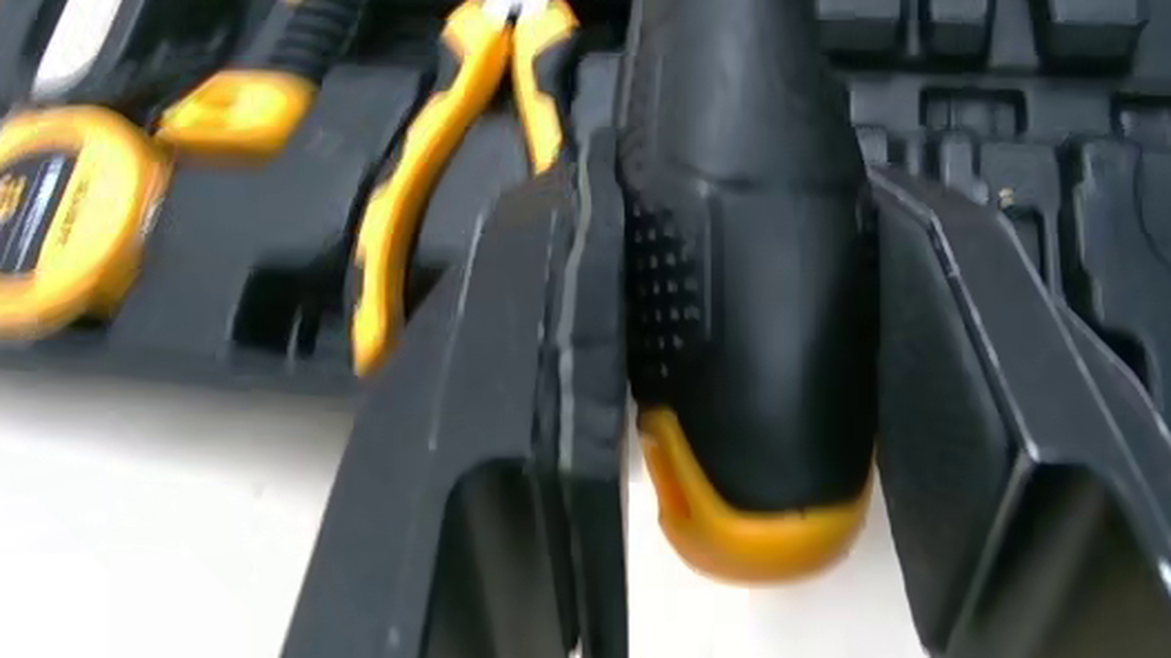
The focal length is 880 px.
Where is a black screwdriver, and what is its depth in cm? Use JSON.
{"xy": [736, 187], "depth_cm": 7.6}
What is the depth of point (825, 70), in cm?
8.6
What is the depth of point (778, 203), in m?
0.07
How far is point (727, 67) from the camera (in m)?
0.08
